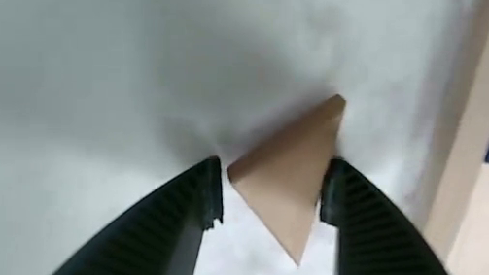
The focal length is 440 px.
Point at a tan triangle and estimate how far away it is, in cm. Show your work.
Pixel: (291, 155)
Endpoints: (242, 155), (322, 181)
Size in pixels = √((322 - 242)² + (181 - 155)²) = 84 px
Actual size ≈ 2.4 cm
Distance from the camera = focal length · actual size / size in pixels = 440 · 2.4 / 84 = 12.6 cm
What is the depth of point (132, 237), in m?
0.097
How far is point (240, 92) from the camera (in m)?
0.121
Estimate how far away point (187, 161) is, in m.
0.130
